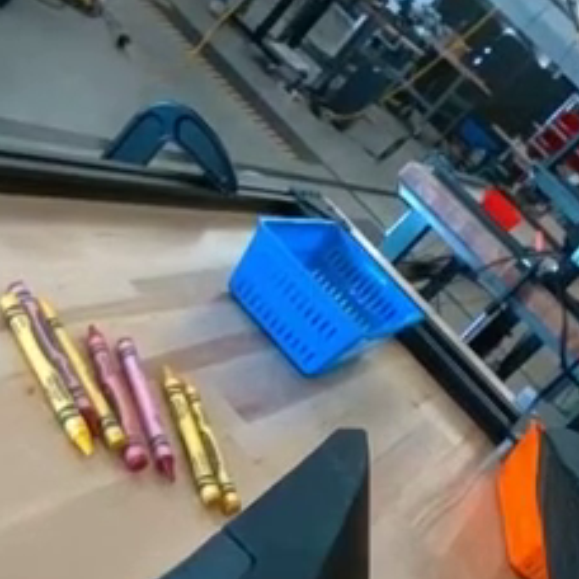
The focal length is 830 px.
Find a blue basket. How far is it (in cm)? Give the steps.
Location: (313, 288)
Endpoints: (259, 225), (365, 345)
Size in the image = √((365 - 259)² + (345 - 225)²) = 160 px
Actual size ≈ 10.7 cm
Distance = focal length · actual size / size in the image = 830 · 10.7 / 160 = 55.5 cm
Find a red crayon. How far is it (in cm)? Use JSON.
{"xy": [110, 377], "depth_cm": 39.6}
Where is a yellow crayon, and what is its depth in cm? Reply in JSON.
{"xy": [13, 311], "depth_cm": 37.9}
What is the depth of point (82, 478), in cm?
34.0
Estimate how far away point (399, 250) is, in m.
1.858
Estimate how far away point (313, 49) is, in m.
4.640
